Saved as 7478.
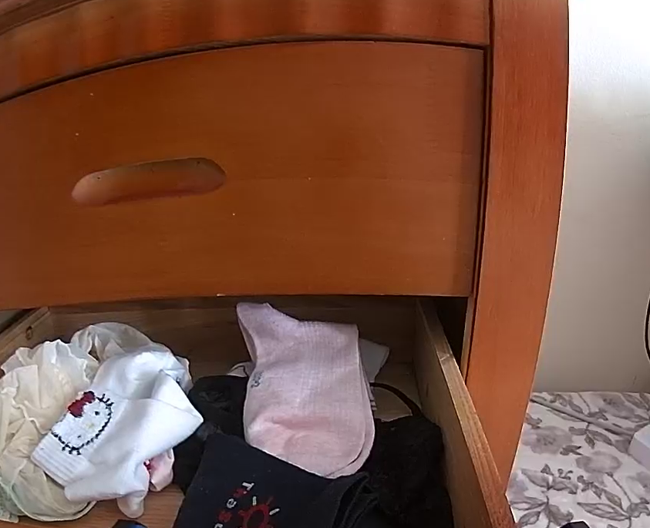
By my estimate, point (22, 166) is 26.7 cm from the camera.
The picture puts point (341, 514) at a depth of 19.7 cm.
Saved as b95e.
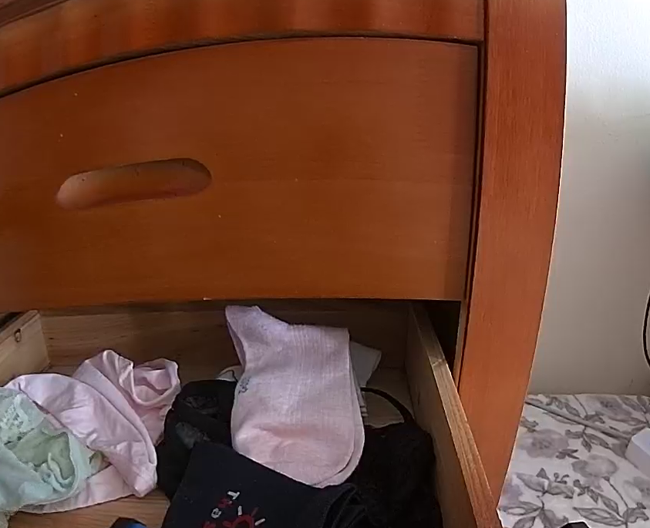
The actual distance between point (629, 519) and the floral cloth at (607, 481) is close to 6.5 cm.
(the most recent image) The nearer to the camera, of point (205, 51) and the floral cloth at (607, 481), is point (205, 51).
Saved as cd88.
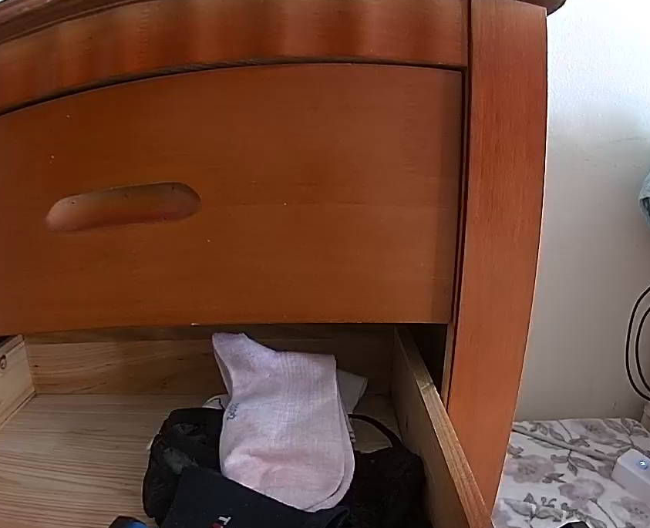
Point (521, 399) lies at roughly 66.3 cm from the camera.
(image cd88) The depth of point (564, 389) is 65.9 cm.
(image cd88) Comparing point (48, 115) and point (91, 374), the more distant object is point (91, 374).
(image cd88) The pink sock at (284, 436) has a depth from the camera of 26.8 cm.
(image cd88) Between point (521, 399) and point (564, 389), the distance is 7.7 cm.
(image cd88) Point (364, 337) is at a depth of 36.7 cm.
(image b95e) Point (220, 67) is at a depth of 23.8 cm.
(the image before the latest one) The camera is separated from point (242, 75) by 24.0 cm.
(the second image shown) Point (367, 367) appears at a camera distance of 33.9 cm.
